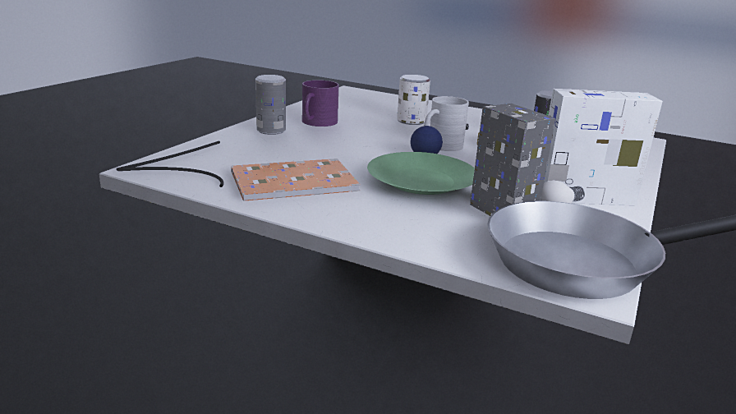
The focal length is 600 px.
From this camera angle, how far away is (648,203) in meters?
1.094

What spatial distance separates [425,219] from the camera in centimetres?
97.9

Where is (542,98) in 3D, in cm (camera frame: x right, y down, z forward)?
(37.9, -23.5, 130.9)

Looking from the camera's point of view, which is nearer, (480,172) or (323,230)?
(323,230)

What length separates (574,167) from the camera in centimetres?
104.7

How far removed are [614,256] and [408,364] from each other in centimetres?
130.0

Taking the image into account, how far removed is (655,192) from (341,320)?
4.578 ft

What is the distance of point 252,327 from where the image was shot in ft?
7.300

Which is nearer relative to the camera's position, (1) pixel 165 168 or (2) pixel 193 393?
(1) pixel 165 168

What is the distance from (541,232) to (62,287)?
209.6 centimetres

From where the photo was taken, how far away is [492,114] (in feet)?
3.143

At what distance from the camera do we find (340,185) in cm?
106.3

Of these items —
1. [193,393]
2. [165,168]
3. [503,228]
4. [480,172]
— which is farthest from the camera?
[193,393]

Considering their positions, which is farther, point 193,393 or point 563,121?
point 193,393

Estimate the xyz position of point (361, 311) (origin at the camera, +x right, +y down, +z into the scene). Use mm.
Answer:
(-27, 409, 2355)

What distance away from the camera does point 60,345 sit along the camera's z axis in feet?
6.799

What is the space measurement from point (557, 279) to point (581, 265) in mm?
109

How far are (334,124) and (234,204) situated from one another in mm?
511

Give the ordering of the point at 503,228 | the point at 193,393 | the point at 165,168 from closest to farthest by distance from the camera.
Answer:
the point at 503,228, the point at 165,168, the point at 193,393

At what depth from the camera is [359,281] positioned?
8.412ft

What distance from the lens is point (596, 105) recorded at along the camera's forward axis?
1003 mm

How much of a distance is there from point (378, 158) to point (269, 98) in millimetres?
306

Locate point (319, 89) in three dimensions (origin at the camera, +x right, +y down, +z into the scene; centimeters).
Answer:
(-11.1, -27.0, 139.2)
